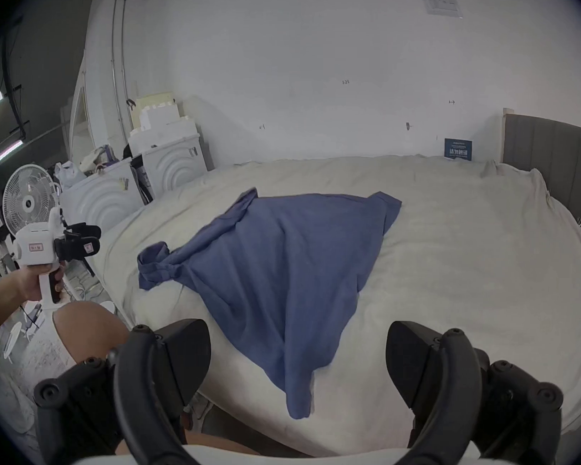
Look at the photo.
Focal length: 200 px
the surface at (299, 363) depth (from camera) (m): 0.210
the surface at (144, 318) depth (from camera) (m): 0.327
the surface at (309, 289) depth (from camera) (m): 0.310
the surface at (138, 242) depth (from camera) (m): 0.614
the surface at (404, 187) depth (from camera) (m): 0.562
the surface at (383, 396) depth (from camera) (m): 0.155
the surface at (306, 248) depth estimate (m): 0.392
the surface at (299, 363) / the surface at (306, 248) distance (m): 0.222
